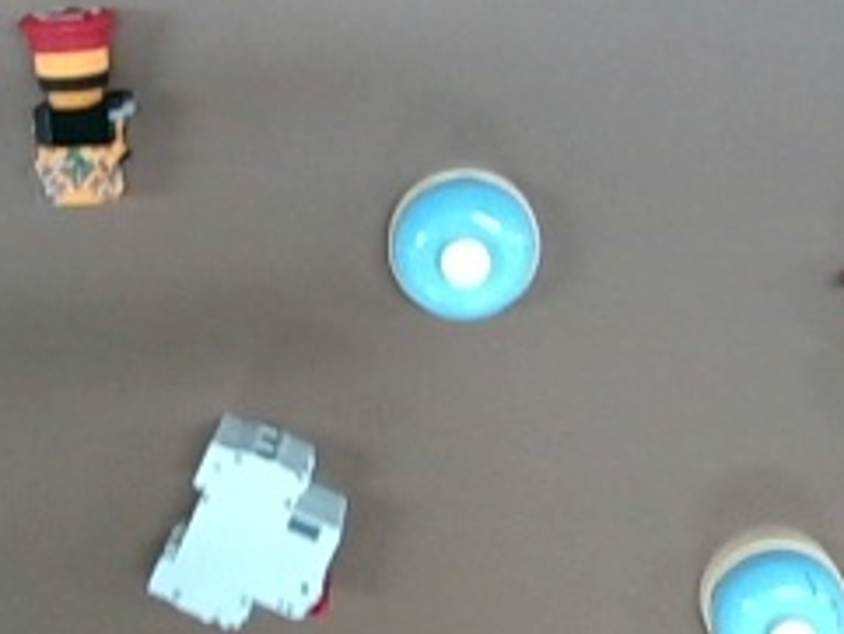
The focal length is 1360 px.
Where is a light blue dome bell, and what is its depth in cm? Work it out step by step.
Pixel: (464, 229)
Endpoints: (464, 169), (464, 320)
Size in pixels = 320 - 169 = 151 px
Physical size: about 6.2 cm
Distance = focal length * physical size / size in pixels = 1360 * 6.2 / 151 = 55.8 cm
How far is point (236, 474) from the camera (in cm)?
56.5
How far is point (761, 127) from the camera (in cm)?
57.4
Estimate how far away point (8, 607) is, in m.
0.61
